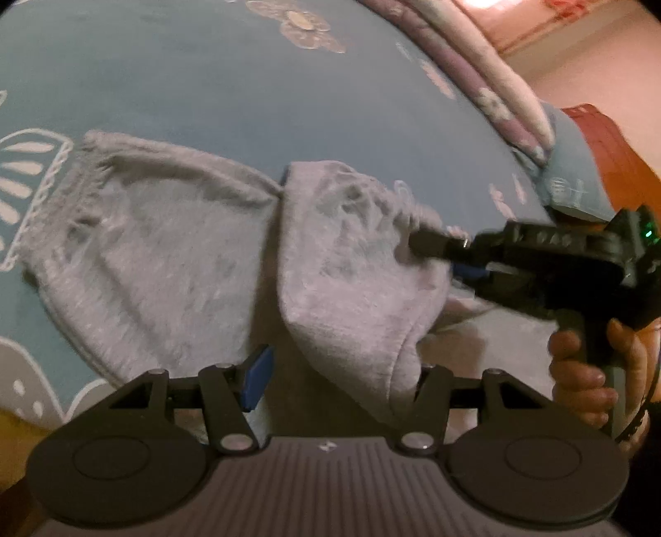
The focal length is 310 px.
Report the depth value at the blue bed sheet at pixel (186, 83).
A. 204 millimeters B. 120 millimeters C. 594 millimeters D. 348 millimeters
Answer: A
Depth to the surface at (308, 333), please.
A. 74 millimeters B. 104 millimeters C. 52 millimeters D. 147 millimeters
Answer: D
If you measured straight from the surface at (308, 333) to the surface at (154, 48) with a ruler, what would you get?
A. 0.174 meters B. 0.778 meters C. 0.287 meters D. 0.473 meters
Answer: C
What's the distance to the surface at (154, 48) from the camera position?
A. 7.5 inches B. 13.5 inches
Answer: A
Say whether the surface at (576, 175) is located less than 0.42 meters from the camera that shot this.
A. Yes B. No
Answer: B
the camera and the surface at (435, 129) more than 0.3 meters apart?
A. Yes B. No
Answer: A
